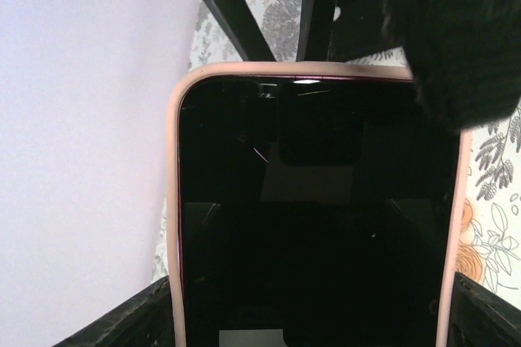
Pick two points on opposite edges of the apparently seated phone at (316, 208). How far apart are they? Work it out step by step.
Actual size ≈ 7.4 cm
Opposite edges: (167, 208), (462, 208)
Size in the image = 462 − 167 = 295 px
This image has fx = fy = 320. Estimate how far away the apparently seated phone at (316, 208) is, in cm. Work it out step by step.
Distance from the camera = focal length × actual size / size in the image = 320 × 7.4 / 295 = 8.0 cm
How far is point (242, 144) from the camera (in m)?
0.080
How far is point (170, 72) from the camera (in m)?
0.510
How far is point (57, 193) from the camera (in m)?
0.411
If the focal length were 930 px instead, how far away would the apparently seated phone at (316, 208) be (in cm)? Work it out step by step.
Distance from the camera = focal length × actual size / size in the image = 930 × 7.4 / 295 = 23.3 cm
